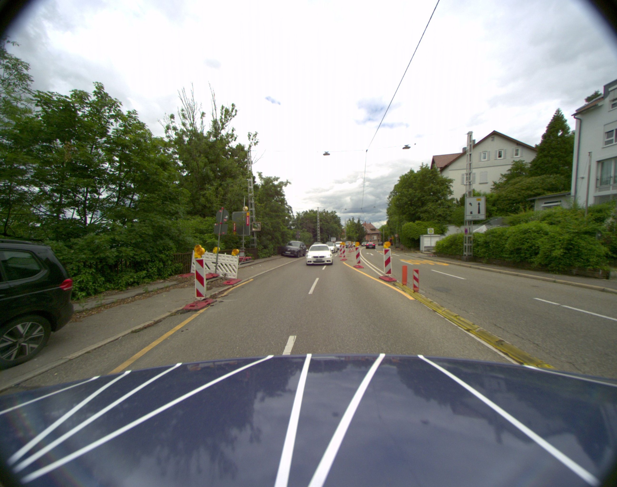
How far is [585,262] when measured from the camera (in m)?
8.50

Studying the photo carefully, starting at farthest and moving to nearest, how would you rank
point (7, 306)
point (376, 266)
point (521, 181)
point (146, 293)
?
point (521, 181), point (376, 266), point (146, 293), point (7, 306)

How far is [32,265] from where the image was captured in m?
3.06

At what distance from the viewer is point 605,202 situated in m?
15.2

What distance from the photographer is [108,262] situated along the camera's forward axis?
230 inches

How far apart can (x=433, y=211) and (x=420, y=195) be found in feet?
11.4

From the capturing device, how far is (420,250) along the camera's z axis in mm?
30210

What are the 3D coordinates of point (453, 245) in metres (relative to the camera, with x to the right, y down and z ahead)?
(12.21, -0.06, 18.41)

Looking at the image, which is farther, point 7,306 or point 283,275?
point 283,275

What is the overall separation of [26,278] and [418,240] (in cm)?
3326

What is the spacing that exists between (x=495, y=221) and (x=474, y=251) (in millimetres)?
14943

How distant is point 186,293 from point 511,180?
4376cm

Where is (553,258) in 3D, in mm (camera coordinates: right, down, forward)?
(10519, 532, 9342)

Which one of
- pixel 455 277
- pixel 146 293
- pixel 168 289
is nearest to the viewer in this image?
pixel 146 293

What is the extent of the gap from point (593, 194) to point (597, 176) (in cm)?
154

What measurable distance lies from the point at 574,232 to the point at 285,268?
13.9 metres

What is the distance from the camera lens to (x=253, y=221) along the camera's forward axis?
21.8 meters

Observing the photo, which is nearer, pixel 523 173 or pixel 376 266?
pixel 376 266

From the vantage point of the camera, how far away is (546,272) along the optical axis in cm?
1010

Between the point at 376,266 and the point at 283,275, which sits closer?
the point at 283,275

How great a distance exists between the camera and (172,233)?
904 centimetres

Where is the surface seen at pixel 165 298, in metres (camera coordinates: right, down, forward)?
(-4.29, 1.57, 6.46)

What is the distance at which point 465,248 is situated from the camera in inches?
630
